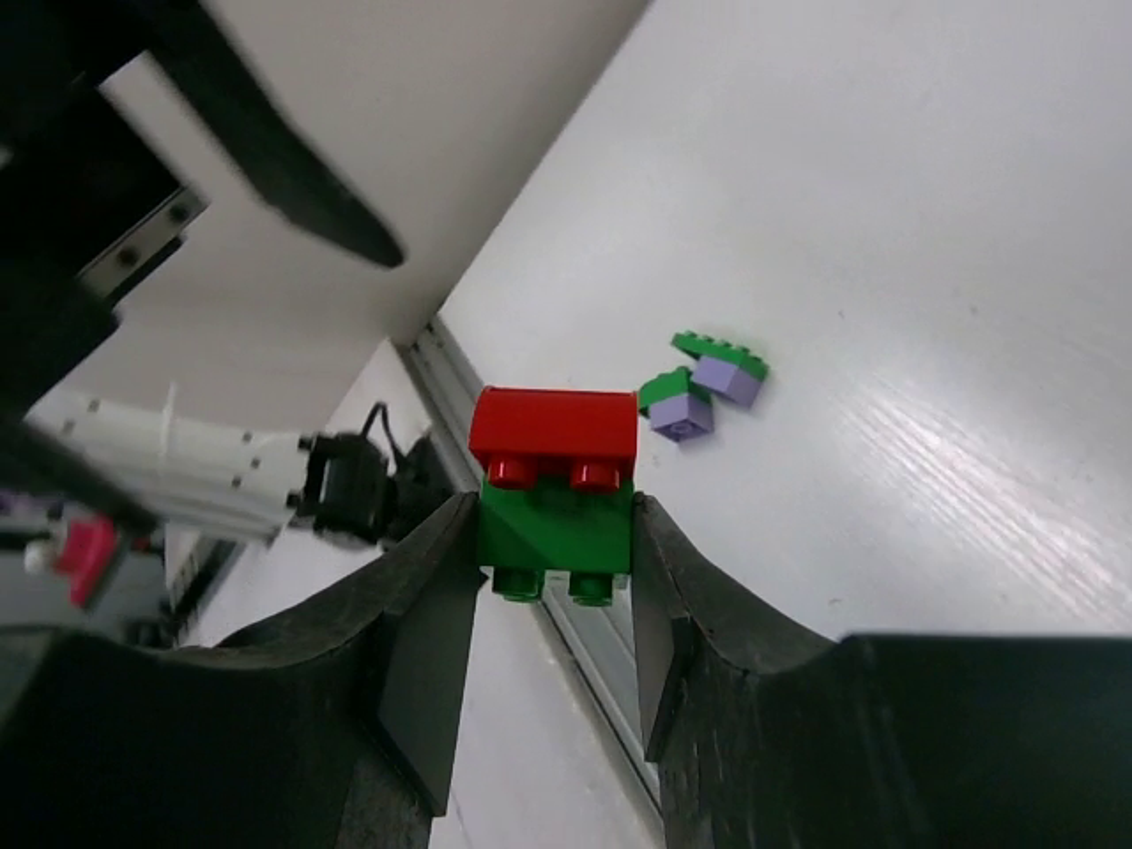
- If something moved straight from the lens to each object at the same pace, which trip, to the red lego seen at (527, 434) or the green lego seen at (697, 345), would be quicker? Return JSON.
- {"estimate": "the red lego"}
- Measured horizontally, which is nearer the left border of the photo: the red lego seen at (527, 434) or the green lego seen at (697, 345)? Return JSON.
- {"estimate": "the red lego"}
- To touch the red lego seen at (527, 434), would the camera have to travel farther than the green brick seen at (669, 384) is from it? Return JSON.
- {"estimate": "no"}
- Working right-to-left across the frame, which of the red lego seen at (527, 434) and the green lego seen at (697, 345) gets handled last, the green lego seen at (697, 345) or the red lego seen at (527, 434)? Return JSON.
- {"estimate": "the red lego"}
